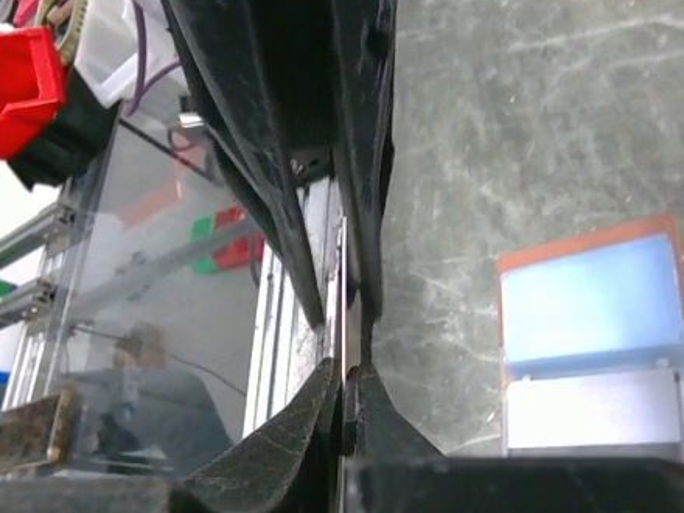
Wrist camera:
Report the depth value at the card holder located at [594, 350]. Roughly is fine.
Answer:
12 inches
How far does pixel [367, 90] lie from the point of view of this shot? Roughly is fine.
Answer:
7 inches
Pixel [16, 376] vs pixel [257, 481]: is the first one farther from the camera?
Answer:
Yes
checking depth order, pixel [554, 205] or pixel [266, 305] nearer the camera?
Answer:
Pixel [554, 205]
